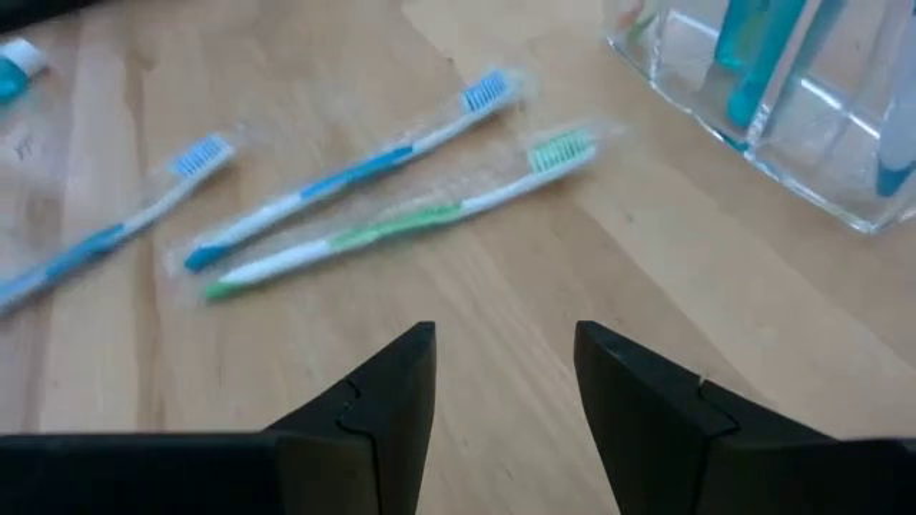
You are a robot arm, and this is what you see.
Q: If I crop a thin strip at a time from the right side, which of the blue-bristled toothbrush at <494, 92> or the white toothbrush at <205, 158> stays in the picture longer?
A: the white toothbrush
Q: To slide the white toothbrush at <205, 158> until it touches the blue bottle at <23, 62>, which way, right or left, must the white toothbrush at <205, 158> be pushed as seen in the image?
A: left
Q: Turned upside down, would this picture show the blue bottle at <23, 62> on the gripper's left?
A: no
